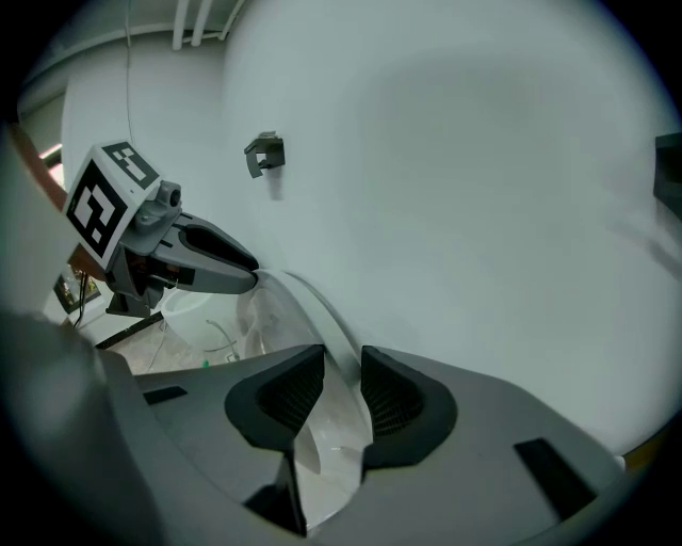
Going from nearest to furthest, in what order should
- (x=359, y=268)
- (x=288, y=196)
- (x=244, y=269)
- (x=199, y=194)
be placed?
(x=244, y=269) → (x=359, y=268) → (x=288, y=196) → (x=199, y=194)

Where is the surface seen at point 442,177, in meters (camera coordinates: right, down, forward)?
(0.181, -0.166, 0.242)

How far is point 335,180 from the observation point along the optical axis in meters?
0.413

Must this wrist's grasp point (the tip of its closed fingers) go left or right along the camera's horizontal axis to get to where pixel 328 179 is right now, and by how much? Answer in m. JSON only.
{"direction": "left", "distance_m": 0.031}

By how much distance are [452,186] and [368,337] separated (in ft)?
1.742

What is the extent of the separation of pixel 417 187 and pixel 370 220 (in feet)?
0.450

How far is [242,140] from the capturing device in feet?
2.349

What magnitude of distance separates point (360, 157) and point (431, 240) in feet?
0.812

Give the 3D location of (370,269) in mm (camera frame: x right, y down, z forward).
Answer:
(79, -1, 448)

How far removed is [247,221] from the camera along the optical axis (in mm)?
1021

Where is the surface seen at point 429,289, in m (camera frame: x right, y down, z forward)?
(0.202, 0.045, 0.344)

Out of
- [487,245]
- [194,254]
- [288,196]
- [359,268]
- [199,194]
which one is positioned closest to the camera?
[194,254]

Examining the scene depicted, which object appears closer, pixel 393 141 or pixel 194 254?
pixel 194 254

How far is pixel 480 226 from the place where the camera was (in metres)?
0.229

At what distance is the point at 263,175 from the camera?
26.71 inches

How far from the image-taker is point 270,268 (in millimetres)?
1052

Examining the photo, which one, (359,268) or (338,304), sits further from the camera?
(338,304)

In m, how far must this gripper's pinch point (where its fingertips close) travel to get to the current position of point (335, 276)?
0.472

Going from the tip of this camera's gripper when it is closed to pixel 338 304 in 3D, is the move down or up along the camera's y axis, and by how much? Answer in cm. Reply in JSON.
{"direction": "down", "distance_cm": 8.4}

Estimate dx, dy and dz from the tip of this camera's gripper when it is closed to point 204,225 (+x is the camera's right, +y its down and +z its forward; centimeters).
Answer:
(-15.1, -10.4, 4.3)

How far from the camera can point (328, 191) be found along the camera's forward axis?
1.459 feet

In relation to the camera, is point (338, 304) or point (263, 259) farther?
point (263, 259)

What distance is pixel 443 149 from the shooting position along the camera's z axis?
0.218m

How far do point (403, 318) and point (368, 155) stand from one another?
42.4cm

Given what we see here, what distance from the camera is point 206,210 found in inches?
45.61

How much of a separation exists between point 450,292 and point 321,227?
0.419m

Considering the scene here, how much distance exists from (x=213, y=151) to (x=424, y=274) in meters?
1.797
